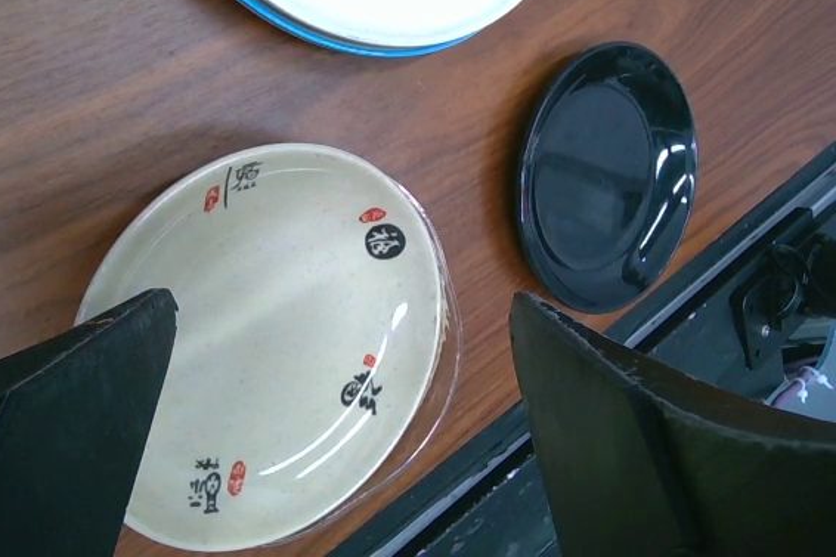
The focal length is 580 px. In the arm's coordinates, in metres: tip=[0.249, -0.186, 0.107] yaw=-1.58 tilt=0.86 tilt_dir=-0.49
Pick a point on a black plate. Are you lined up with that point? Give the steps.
Black plate: at (607, 172)
Going straight down, the gripper lands at: (249, 253)
Error right in the picture ≈ 0.221 m
Error up in the picture ≈ 0.026 m
Picture right, in the arm's axes = (cos(yaw), sin(yaw)) = (cos(-1.58), sin(-1.58)) = (-0.009, -1.000)
Picture up, in the arm's axes = (-sin(yaw), cos(yaw)) = (1.000, -0.009)
Move = error right * picture right + error up * picture up = 0.221 * (-0.009, -1.000) + 0.026 * (1.000, -0.009) = (0.024, -0.221) m
New position = tip + move = (0.249, -0.186) + (0.024, -0.221) = (0.273, -0.407) m
Length of the move = sqrt(0.024^2 + (-0.221)^2) = 0.222 m
Lined up (within 0.02 m)? 0.222 >= 0.02, so no
